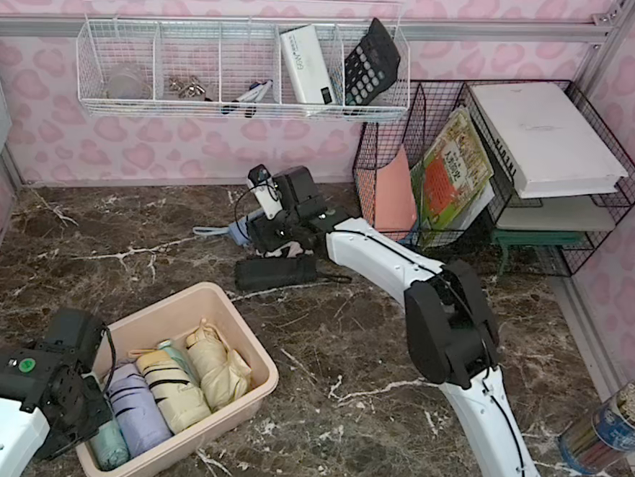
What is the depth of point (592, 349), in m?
0.99
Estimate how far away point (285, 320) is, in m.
1.00
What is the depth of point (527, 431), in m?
0.87
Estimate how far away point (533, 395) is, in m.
0.91
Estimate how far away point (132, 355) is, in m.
0.88
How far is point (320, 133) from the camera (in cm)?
118.0
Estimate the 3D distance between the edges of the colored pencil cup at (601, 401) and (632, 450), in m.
0.07
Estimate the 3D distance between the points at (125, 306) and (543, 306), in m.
0.80
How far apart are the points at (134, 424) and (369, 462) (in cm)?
37.0
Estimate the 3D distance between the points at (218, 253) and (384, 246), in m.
0.46
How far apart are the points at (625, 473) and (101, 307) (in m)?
0.91
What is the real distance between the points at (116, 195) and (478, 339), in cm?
83.5
